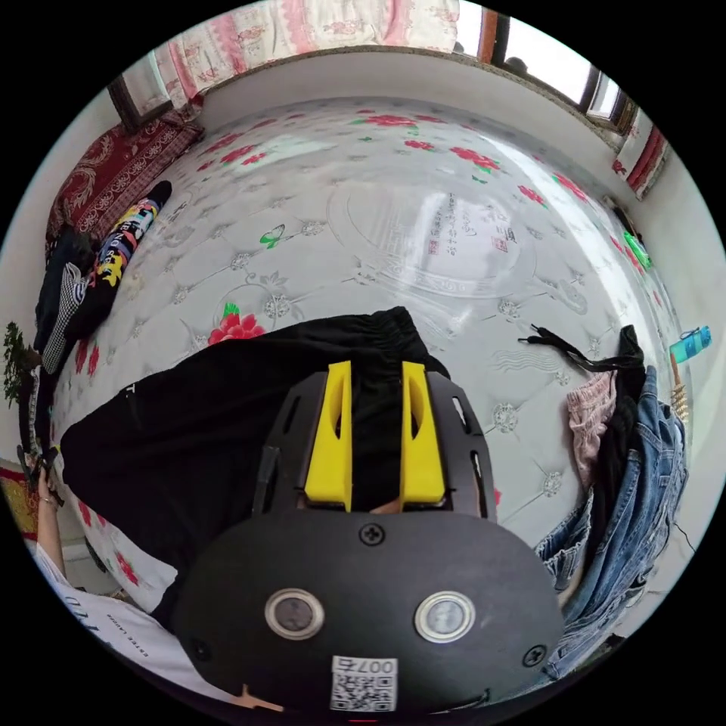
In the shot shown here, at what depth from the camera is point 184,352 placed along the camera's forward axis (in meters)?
0.194

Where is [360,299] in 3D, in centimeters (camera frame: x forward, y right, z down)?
(20.4, -0.5, -7.1)

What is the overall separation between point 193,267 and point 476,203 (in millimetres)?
445

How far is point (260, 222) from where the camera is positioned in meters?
0.240

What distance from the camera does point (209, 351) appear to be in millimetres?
173

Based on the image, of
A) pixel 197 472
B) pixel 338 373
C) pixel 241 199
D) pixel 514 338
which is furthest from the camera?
pixel 241 199

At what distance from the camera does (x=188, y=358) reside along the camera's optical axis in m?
0.173

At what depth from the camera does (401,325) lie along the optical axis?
181 millimetres

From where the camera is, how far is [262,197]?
0.849ft

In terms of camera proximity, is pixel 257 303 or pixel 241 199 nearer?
pixel 257 303

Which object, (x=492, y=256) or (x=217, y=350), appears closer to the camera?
(x=217, y=350)

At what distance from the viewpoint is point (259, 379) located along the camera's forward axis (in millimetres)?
172

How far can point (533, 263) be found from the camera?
8.69 inches

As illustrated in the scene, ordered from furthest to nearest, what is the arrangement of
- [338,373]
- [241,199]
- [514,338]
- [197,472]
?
[241,199]
[514,338]
[197,472]
[338,373]

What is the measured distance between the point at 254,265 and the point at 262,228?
0.071 m

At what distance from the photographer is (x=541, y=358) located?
0.188m

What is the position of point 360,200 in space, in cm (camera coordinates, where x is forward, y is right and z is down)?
(24.4, -0.6, -24.0)

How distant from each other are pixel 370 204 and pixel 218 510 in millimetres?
401

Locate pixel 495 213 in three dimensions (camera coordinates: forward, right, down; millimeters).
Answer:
(245, 209, -250)

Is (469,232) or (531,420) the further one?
(469,232)

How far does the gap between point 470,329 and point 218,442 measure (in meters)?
0.266

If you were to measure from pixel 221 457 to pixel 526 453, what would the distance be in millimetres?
292
